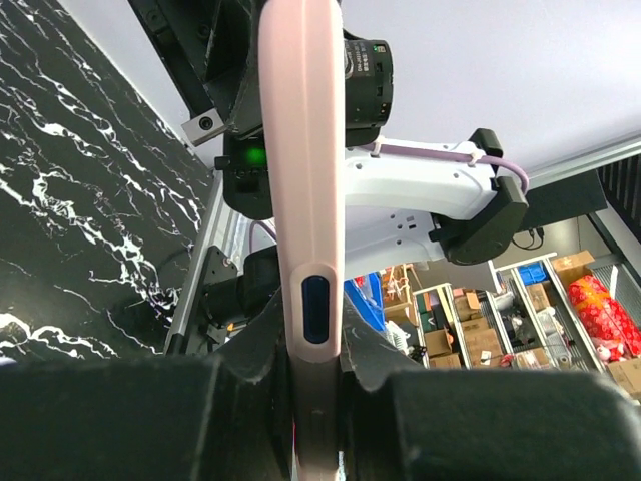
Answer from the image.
Depth comparison between pixel <240, 272> and pixel <303, 157>: which is farther?
a) pixel <240, 272> b) pixel <303, 157>
Answer: a
Depth comparison between pixel <588, 245> and pixel <618, 309>: which is farther?
a) pixel <618, 309> b) pixel <588, 245>
Answer: b
Depth comparison between pixel <235, 313> and pixel <600, 303>: which is farther?
a) pixel <235, 313> b) pixel <600, 303>
Answer: b
What is the distance between pixel <618, 309> and pixel <303, 157>, measured point to point?
a) 10.62m b) 4.49m c) 6.91m d) 2.92m
Answer: b
what is distance of pixel <171, 223> to the camera
a) 0.81m b) 1.18m c) 0.56m d) 1.70m
Answer: c
dist pixel <588, 245> to pixel <600, 303>?
a) 0.79m b) 2.31m c) 1.35m
Answer: a
